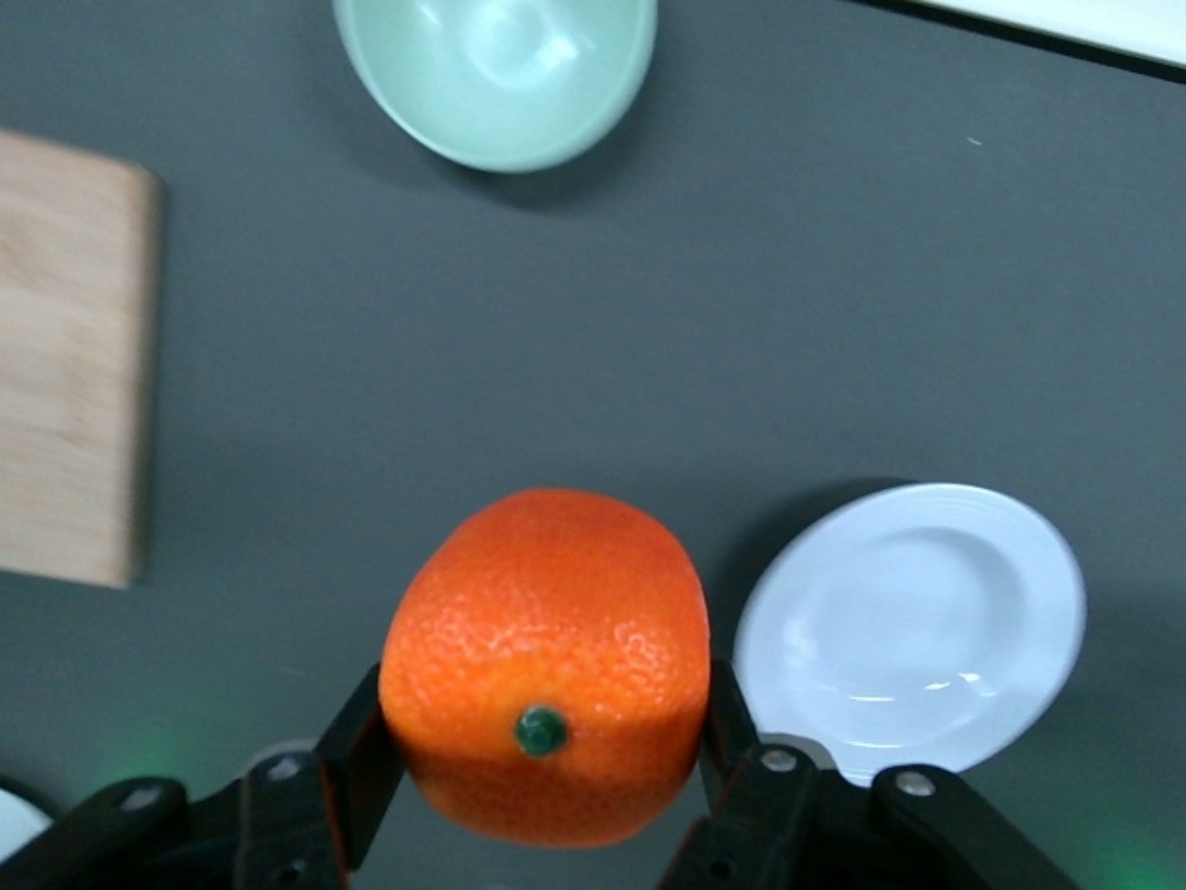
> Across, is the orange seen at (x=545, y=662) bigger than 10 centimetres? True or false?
False
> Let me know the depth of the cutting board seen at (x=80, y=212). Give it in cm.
35.8
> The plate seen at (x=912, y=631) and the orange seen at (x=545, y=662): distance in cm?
42.3
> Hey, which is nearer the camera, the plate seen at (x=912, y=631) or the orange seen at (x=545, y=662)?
orange
